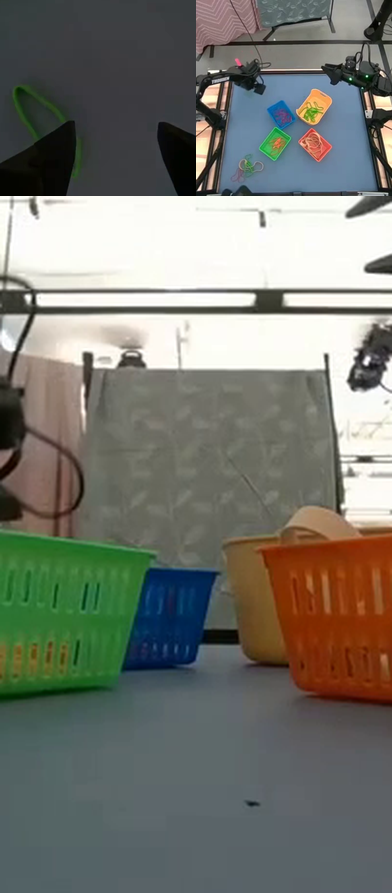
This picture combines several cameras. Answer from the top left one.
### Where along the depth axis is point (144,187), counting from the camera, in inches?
6.2 inches

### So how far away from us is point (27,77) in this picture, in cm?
14.5 centimetres

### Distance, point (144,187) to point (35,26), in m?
0.159 metres

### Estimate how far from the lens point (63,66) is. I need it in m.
0.145 metres

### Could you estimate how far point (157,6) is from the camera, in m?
0.141 metres

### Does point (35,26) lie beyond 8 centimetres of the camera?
yes

